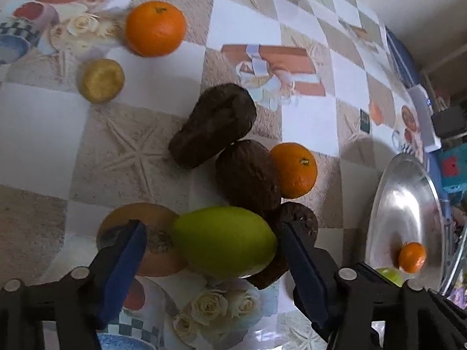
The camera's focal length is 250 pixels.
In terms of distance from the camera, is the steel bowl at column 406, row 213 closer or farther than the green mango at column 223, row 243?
farther
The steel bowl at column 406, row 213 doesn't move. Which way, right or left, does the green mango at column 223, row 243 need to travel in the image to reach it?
right
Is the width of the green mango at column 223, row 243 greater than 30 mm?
yes
